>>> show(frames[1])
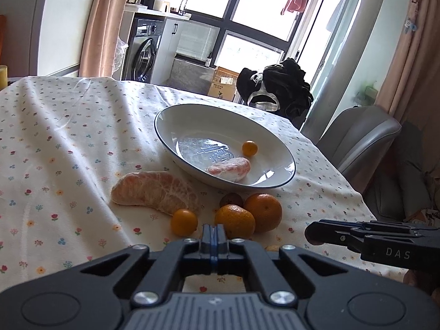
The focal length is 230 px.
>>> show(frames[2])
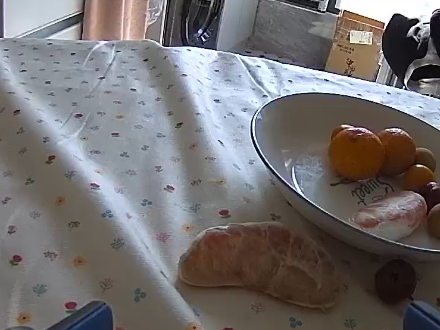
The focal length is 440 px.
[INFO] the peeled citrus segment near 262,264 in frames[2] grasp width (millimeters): 41
